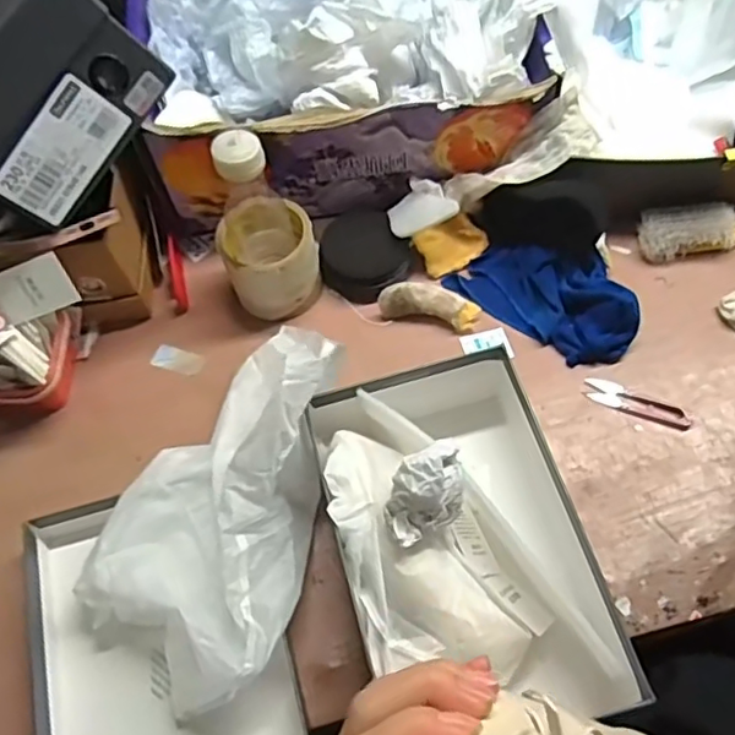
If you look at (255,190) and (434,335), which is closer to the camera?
(255,190)

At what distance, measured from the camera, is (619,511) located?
0.587 metres

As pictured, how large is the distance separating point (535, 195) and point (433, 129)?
116 millimetres

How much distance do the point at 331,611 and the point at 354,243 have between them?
1.160 ft

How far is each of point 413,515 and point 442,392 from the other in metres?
0.197

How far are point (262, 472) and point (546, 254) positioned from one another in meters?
0.357

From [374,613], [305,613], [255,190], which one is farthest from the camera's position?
[255,190]

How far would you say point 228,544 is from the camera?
0.531 m

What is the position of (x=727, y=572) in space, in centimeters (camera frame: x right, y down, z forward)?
(30.2, 17.2, 54.5)

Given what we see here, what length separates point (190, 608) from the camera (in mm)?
522

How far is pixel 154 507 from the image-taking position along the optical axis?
0.585m

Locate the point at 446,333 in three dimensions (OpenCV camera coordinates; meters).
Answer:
(0.082, -0.031, 0.698)

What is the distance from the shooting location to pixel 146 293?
0.743 meters

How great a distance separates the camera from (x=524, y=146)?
0.709 metres

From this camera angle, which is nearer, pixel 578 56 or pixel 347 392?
pixel 347 392

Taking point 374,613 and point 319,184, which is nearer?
point 374,613

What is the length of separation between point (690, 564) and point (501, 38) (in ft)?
1.636

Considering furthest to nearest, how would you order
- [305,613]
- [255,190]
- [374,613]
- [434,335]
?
1. [434,335]
2. [255,190]
3. [305,613]
4. [374,613]

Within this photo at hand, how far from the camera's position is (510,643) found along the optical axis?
0.493m

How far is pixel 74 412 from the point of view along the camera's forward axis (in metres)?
0.684

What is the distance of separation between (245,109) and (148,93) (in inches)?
6.01

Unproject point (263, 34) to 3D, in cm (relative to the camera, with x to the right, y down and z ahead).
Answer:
(-9.2, -30.9, 69.9)

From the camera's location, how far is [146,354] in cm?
71.2
